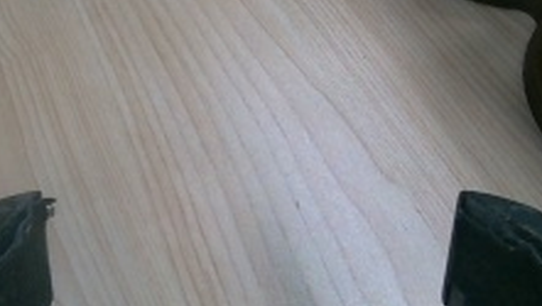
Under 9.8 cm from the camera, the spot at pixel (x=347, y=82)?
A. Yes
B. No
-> B
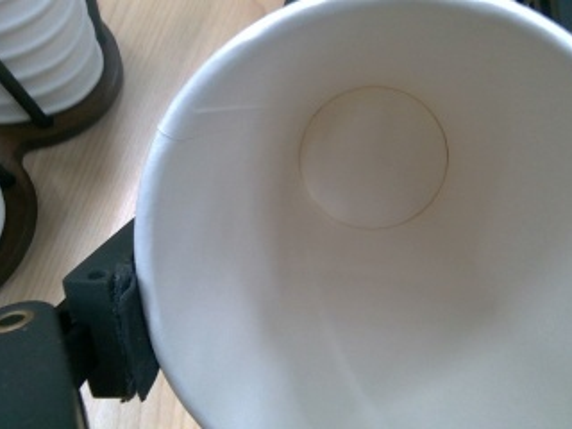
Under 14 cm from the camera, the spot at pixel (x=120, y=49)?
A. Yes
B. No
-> B
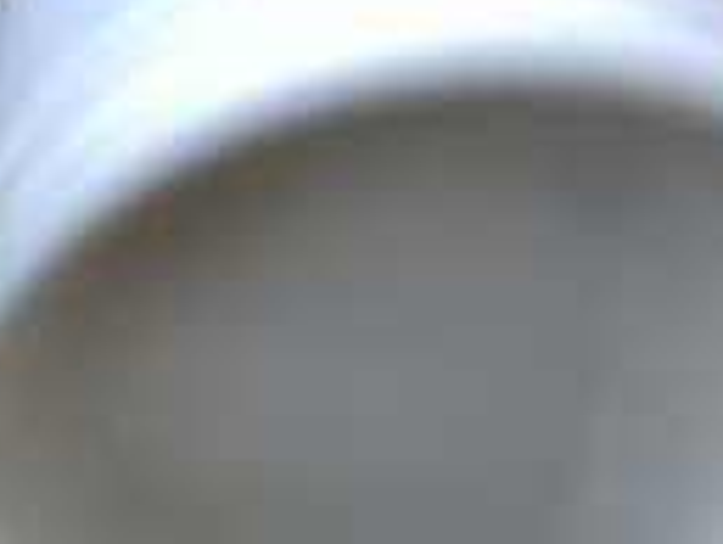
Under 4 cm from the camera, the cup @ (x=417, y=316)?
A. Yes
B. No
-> B
